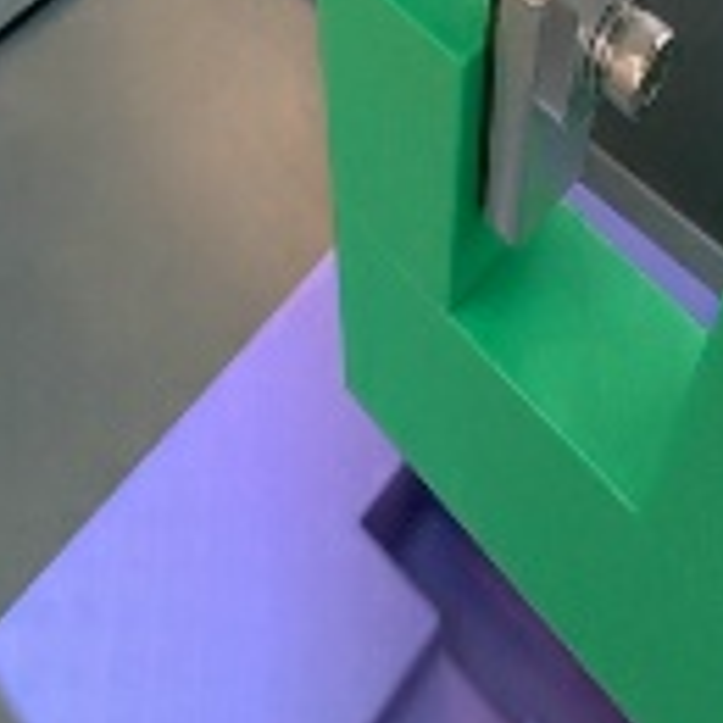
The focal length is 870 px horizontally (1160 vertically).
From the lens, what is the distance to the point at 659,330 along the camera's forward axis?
152 millimetres

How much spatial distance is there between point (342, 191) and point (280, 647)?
0.13 metres

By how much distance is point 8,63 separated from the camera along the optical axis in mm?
440

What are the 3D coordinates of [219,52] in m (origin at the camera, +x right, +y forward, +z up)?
(-0.071, 0.436, 0.117)

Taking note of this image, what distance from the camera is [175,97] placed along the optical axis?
16.73 inches

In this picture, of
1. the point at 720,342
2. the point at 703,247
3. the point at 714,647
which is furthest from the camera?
the point at 703,247

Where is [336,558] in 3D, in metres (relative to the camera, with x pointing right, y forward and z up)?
(-0.007, 0.270, -0.045)

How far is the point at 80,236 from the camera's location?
1.293 ft

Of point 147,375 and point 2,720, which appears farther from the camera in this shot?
point 147,375

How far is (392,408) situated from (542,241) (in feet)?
0.16

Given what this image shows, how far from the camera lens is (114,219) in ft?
1.30

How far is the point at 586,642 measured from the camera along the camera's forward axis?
17.9 centimetres

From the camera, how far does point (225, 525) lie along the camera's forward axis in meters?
0.28

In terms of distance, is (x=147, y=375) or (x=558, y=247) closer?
(x=558, y=247)

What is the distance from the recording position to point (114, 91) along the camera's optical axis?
42.9 centimetres

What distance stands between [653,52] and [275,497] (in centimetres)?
19.5

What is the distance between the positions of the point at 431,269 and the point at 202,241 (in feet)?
0.84

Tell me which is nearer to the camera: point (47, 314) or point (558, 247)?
point (558, 247)

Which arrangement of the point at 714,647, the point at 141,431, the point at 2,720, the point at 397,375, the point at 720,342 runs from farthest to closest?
the point at 141,431 > the point at 2,720 > the point at 397,375 > the point at 714,647 > the point at 720,342

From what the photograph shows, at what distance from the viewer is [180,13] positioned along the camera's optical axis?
0.45 metres

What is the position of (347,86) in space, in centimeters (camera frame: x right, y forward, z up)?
(-0.2, 14.1, 3.4)

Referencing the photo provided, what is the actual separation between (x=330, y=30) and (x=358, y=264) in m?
0.04

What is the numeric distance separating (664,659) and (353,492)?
134mm
